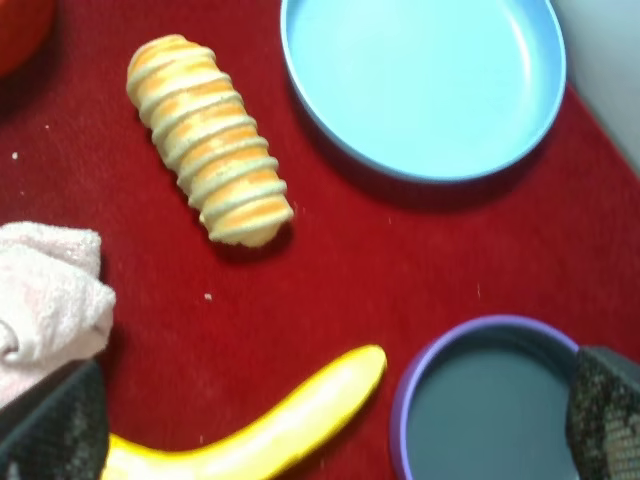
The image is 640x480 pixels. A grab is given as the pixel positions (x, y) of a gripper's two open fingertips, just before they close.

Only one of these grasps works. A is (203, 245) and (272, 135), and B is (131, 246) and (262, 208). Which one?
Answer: A

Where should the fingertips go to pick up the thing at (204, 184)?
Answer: [[150, 175], [266, 123]]

